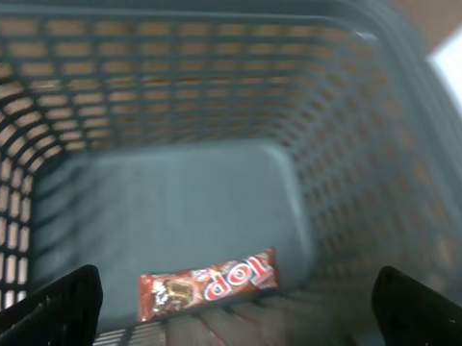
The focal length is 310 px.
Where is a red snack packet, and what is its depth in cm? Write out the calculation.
Position in the image: (173, 292)
Edge pixels: (140, 299), (274, 265)
Apparent span = √((274 - 140)² + (299 - 265)²) = 138 px
Actual span ≈ 17.4 cm
Depth = focal length · actual span / apparent span = 310 · 17.4 / 138 = 39.1 cm
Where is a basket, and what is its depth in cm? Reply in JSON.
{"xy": [166, 135], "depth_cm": 42.4}
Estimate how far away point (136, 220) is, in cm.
41.0
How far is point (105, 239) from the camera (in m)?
0.393
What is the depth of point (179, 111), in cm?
38.1
